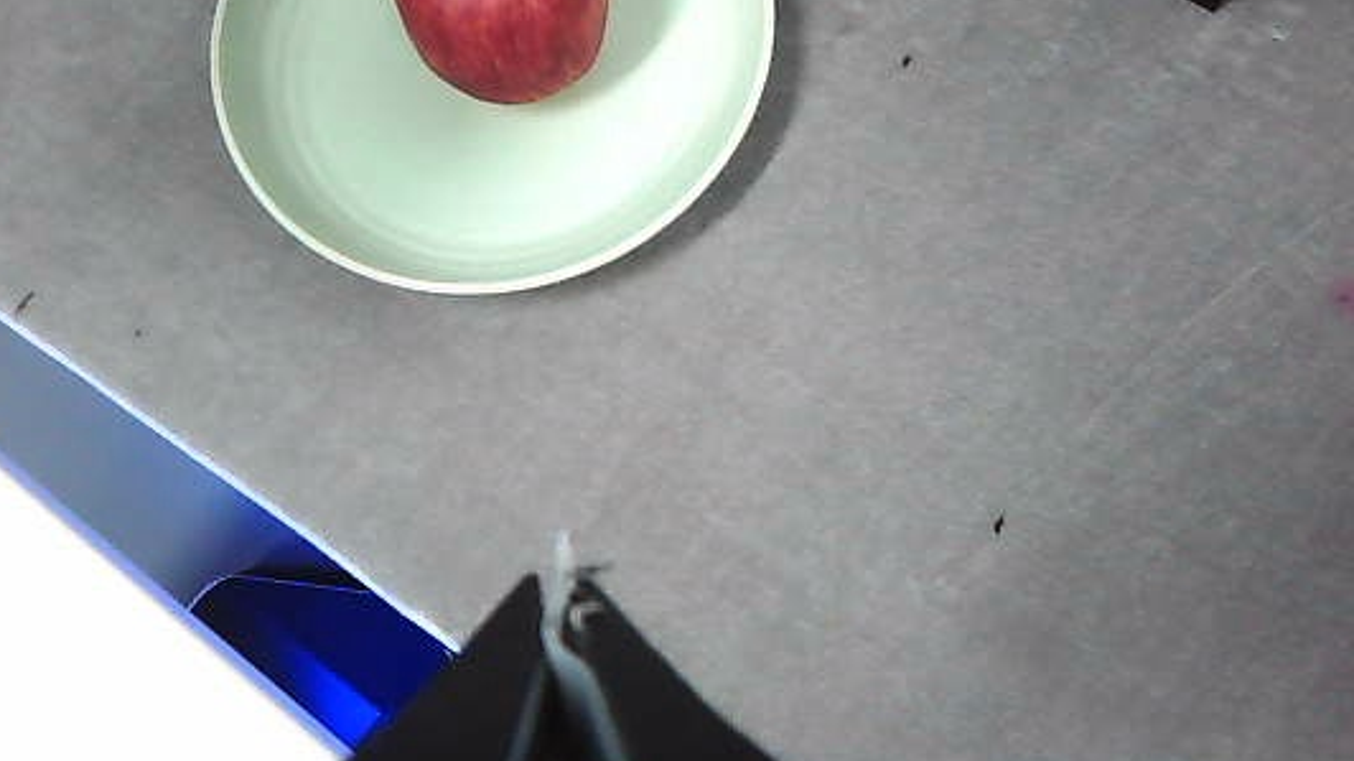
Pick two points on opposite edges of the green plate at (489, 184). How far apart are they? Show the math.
Real span ≈ 19.9 cm
Edges: (212, 41), (772, 41)
Apparent span = 772 − 212 = 560 px
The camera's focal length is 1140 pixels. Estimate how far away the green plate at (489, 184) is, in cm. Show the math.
Depth = focal length × real span ÷ apparent span = 1140 × 19.9 ÷ 560 = 40.5 cm
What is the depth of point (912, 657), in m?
0.35
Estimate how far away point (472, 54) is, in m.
0.37
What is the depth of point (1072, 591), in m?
0.35
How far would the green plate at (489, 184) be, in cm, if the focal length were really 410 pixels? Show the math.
Depth = focal length × real span ÷ apparent span = 410 × 19.9 ÷ 560 = 14.6 cm
